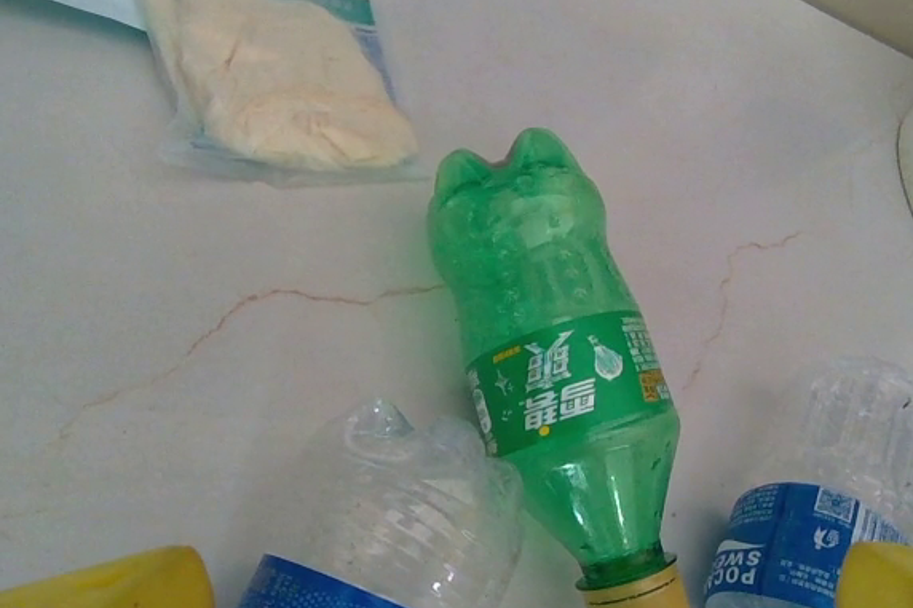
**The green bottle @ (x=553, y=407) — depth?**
17.6 centimeters

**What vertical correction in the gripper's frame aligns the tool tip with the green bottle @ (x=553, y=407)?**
down by 2.0 centimeters

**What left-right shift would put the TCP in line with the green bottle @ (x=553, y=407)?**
right by 0.9 centimeters

